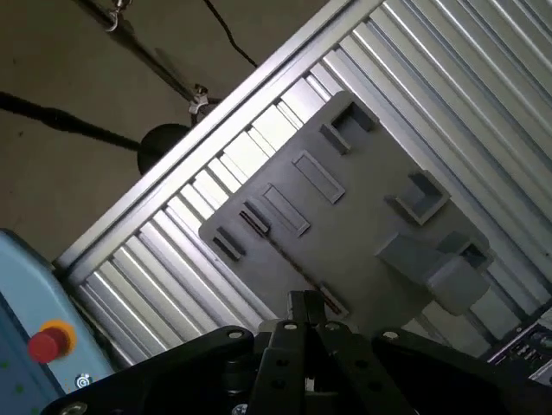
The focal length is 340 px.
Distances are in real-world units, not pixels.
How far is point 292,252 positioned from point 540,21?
0.33m

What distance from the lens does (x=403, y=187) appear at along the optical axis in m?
0.34

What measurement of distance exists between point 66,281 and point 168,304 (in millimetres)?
112

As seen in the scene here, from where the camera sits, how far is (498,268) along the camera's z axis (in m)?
0.34

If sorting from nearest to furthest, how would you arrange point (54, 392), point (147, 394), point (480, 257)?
point (147, 394)
point (480, 257)
point (54, 392)

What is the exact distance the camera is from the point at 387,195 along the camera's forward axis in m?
0.34

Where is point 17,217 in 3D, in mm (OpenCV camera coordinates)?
(-881, 35, 1154)

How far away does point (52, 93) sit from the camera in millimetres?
1139

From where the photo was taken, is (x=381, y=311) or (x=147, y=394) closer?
(x=147, y=394)

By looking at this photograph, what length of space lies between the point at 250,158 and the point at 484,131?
23.4cm

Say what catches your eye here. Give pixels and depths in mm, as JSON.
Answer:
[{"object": "plate", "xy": [362, 207], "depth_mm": 339}, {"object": "thin dark strip", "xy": [290, 258], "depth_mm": 343}]

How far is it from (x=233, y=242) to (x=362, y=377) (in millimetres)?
262

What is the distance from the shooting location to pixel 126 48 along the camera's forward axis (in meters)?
0.48

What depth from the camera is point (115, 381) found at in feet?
0.27

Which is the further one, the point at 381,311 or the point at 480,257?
the point at 381,311

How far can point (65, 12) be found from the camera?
3.715 feet

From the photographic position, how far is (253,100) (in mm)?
347

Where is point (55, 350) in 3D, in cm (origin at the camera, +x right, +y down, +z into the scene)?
(-19.8, 12.8, 30.3)
